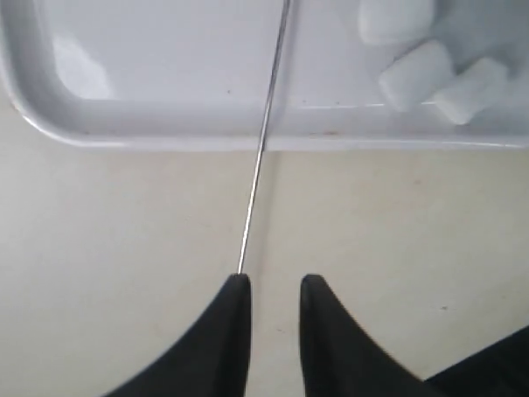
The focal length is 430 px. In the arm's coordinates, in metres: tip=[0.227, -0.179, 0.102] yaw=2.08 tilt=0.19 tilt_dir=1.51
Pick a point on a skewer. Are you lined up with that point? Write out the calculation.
Skewer: pixel (261, 148)
Where the gripper would land: (242, 161)
Gap right in the picture: about 0.009 m
Gap up in the picture: about 0.008 m
Picture right, in the arm's axes = (cos(yaw), sin(yaw)) = (cos(2.08), sin(2.08)) = (-0.487, 0.873)
Picture up, in the arm's axes = (-sin(yaw), cos(yaw)) = (-0.873, -0.487)
Move = gap right * picture right + gap up * picture up = 0.009 * (-0.487, 0.873) + 0.008 * (-0.873, -0.487) = (-0.011, 0.004) m
Target = tip + move = (0.227, -0.179) + (-0.011, 0.004) = (0.216, -0.175) m
Length of the move = sqrt((-0.011)^2 + 0.004^2) = 0.012 m
Lined up (within 0.02 m)? 0.012 < 0.02, so yes
